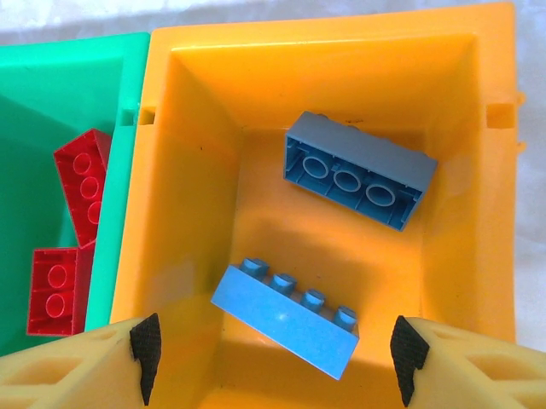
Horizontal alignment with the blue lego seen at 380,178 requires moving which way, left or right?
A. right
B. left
A
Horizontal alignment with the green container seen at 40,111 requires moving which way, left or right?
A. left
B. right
A
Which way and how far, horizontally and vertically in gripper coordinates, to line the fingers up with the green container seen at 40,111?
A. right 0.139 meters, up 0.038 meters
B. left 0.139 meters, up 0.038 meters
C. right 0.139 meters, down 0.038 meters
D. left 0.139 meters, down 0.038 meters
B
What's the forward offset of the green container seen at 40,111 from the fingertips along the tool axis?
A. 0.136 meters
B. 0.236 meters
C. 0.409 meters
A
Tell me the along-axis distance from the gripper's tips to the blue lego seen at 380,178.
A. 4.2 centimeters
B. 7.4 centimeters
B
